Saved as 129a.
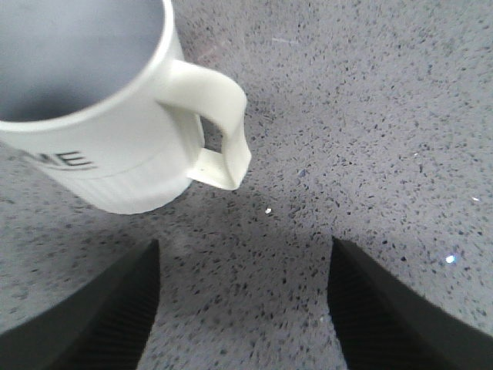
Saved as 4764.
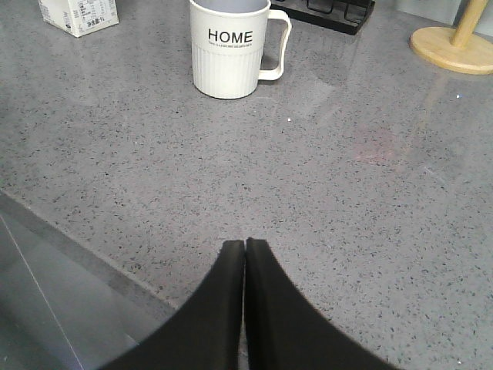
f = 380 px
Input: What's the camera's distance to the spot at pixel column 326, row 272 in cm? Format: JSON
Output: {"result_cm": 27.2}
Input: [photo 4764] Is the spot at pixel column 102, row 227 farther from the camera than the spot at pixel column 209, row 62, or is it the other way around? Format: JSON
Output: {"result": "spot at pixel column 209, row 62"}
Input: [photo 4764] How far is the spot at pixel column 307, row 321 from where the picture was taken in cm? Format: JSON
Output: {"result_cm": 7.1}
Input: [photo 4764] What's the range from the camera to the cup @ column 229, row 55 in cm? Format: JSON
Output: {"result_cm": 39.2}
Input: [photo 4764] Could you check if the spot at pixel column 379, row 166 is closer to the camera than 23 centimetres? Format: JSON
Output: {"result": false}
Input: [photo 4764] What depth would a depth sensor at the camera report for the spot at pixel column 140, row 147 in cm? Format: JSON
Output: {"result_cm": 35.6}
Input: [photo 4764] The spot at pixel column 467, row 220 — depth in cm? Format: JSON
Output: {"result_cm": 32.5}
